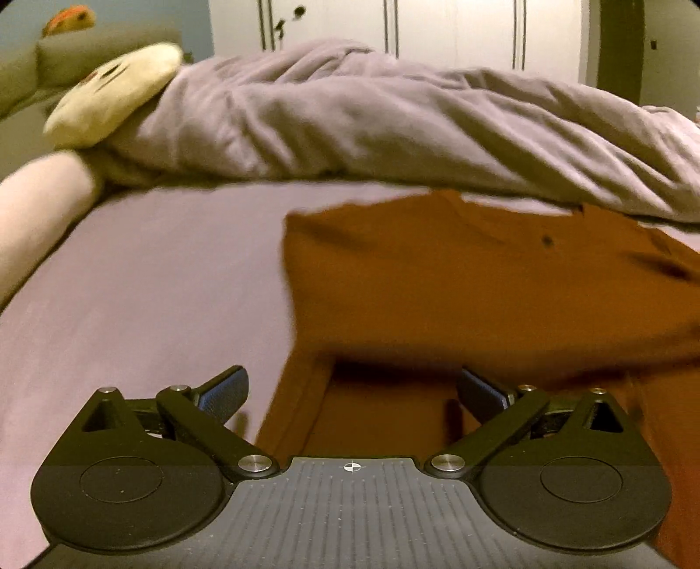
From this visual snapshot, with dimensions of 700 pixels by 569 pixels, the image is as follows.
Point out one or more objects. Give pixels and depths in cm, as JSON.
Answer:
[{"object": "small dark button", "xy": [546, 239], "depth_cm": 26.5}, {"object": "mauve bed sheet", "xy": [143, 284], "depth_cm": 25.3}, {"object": "heaped duvet", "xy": [393, 118], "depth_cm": 34.0}]

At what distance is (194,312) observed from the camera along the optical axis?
223 millimetres

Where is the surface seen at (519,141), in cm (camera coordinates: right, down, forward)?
(19.4, -16.7, 31.2)

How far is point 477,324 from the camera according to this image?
0.603 feet

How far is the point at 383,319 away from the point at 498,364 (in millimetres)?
71

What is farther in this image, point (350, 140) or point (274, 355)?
point (350, 140)

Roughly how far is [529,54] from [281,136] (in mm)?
1959

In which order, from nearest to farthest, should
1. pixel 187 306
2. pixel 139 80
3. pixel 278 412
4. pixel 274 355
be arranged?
pixel 278 412
pixel 274 355
pixel 187 306
pixel 139 80

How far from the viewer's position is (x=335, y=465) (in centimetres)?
6.1

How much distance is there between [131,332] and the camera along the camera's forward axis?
0.208m

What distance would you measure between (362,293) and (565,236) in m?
0.219

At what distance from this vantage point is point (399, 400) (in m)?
0.153

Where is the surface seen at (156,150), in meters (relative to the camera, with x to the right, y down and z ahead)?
(-0.292, -0.204, 0.393)

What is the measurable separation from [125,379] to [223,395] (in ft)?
0.409

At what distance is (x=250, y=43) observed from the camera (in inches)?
64.44

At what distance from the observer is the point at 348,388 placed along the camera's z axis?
0.159 m

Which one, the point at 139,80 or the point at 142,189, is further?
the point at 142,189

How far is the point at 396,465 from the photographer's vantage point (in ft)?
0.198
